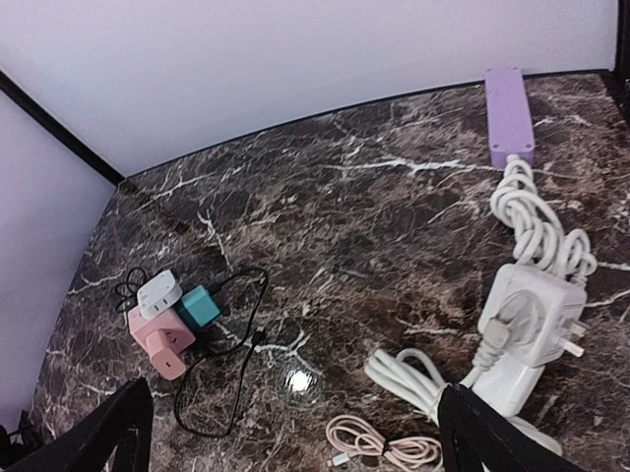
Prompt: Which side should I shove the white adapter near 532,315 from, right or left, so it slides out of the frame across the closer side edge?
Response: left

Prompt: Looking from the camera, on which side of the socket near 156,324 would you fail to find the white adapter near 532,315, left or right?
Response: left

